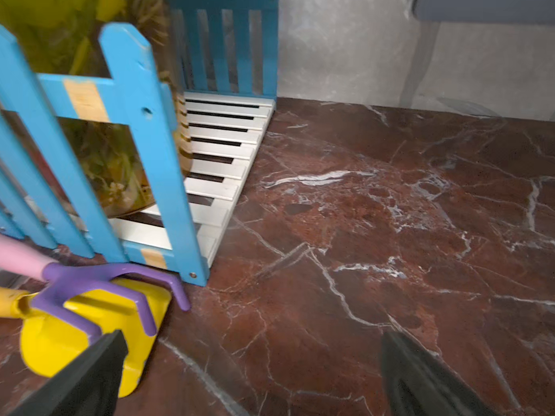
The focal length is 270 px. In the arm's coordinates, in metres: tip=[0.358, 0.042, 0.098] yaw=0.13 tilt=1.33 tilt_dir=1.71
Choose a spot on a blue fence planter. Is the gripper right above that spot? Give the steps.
Blue fence planter: pixel (144, 130)
Spot straight below the gripper: (257, 415)
Offset right in the image ≈ -0.051 m
Offset up in the image ≈ 0.080 m
Image right, in the arm's axes = (cos(yaw), sin(yaw)) = (cos(0.13), sin(0.13)) = (0.992, 0.130)
Image up, in the arm's axes = (-sin(yaw), cos(yaw)) = (-0.130, 0.992)
Move = offset right * image right + offset up * image up = -0.051 * (0.992, 0.130) + 0.080 * (-0.130, 0.992) = (-0.061, 0.073) m
Target = tip + move = (0.358, 0.042) + (-0.061, 0.073) = (0.297, 0.115) m
Distance to move = sqrt((-0.061)^2 + 0.073^2) = 0.095 m
Lined up (within 0.02 m)? 0.095 >= 0.02, so no
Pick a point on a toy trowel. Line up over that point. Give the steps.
Toy trowel: pixel (47, 342)
Spot straight below the gripper: (257, 415)
Offset right in the image ≈ -0.130 m
Offset up in the image ≈ 0.031 m
Image right, in the arm's axes = (cos(yaw), sin(yaw)) = (cos(0.13), sin(0.13)) = (0.992, 0.130)
Image up, in the arm's axes = (-sin(yaw), cos(yaw)) = (-0.130, 0.992)
Move = offset right * image right + offset up * image up = -0.130 * (0.992, 0.130) + 0.031 * (-0.130, 0.992) = (-0.133, 0.014) m
Target = tip + move = (0.358, 0.042) + (-0.133, 0.014) = (0.225, 0.056) m
Distance to move = sqrt((-0.133)^2 + 0.014^2) = 0.134 m
Already lined up (within 0.02 m)? 0.134 >= 0.02, so no
